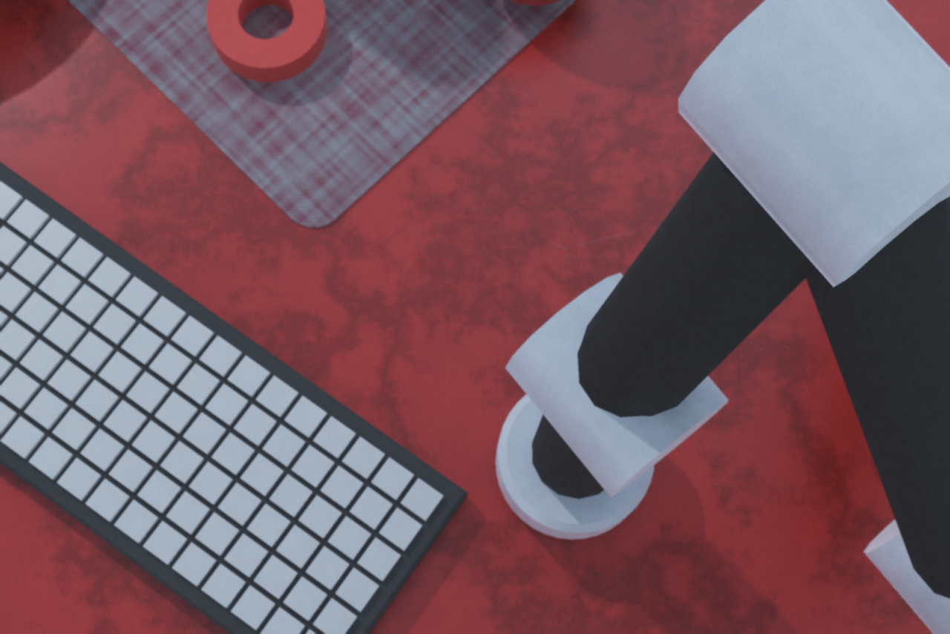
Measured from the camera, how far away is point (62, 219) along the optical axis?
0.774 metres

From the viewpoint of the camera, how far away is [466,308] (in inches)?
30.77

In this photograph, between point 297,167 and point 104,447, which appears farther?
point 297,167

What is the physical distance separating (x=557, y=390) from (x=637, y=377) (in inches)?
1.97

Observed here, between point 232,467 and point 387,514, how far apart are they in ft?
0.279

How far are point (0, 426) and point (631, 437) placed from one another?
368mm

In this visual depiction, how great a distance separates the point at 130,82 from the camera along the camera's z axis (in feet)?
2.664

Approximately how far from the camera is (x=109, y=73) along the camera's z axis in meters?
0.813

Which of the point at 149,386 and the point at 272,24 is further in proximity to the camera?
the point at 272,24

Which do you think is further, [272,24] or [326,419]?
[272,24]

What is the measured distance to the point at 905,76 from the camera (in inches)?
14.36

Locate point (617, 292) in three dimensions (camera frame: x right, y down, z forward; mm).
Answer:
(52, -9, 507)

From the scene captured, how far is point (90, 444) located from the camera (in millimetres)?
738

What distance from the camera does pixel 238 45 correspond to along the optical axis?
0.798 metres

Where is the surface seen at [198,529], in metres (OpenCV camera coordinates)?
(-0.144, 0.111, 0.730)

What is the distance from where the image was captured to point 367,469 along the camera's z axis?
2.423 feet

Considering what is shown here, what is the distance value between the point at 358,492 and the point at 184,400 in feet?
0.345
